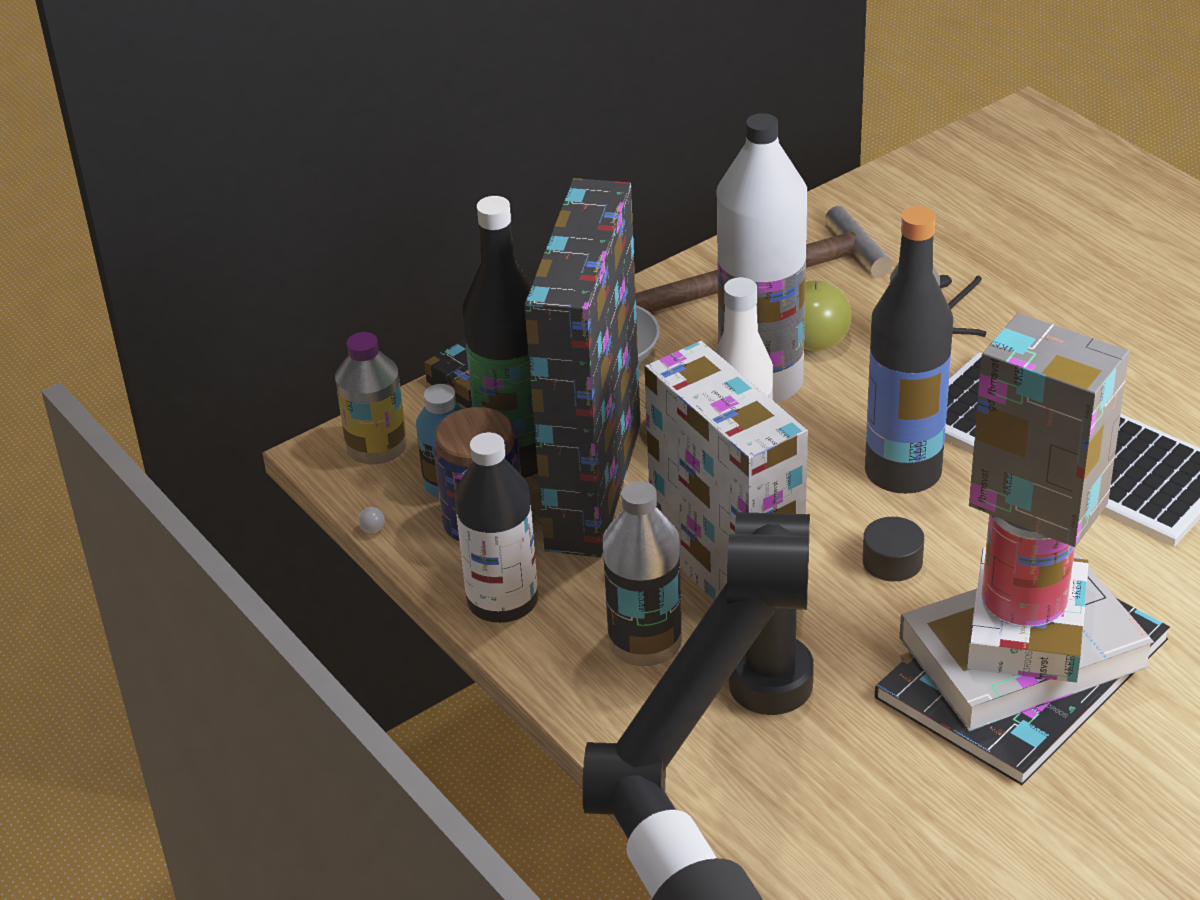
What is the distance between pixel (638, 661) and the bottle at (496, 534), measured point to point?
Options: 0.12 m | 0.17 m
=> 0.17 m
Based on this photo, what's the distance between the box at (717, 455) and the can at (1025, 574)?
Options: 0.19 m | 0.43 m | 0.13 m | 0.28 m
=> 0.28 m
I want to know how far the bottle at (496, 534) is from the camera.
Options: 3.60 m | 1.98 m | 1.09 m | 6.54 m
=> 1.98 m
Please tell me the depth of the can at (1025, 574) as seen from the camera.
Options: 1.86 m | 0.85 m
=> 1.86 m
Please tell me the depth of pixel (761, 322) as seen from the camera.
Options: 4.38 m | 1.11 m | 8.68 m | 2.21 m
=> 2.21 m
